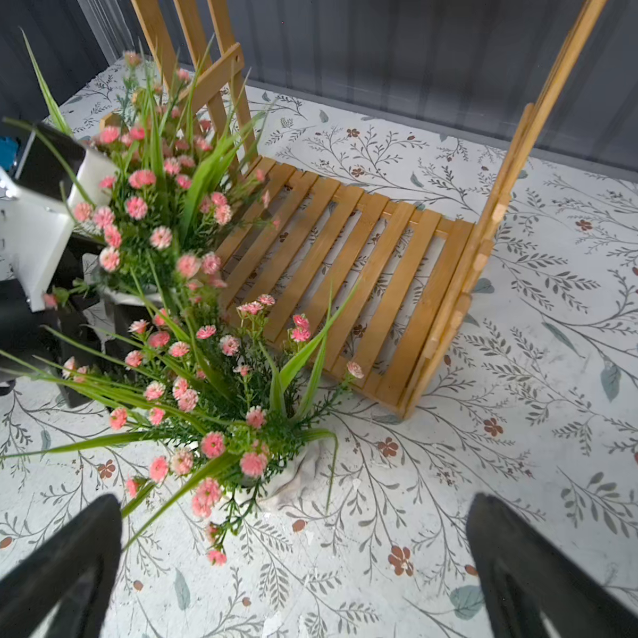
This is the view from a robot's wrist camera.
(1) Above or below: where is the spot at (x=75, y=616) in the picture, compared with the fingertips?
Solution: The spot at (x=75, y=616) appears below the fingertips in the picture.
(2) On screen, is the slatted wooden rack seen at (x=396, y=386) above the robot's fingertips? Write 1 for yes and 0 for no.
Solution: 1.
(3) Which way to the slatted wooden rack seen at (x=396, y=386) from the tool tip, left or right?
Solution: I'd say right.
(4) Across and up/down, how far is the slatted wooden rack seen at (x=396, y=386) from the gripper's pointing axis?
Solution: Shift 3.1 inches to the right and 4.1 inches down.
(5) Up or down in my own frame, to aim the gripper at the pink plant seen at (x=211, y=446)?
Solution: In gripper coordinates, pointing straight at the pink plant seen at (x=211, y=446) requires the gripper to move down.
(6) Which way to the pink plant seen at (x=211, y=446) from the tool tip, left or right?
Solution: I'd say left.
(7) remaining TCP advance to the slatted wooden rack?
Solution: Approx. 7.6 inches.
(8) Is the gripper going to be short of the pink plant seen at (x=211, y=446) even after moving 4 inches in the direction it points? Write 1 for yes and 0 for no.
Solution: 0
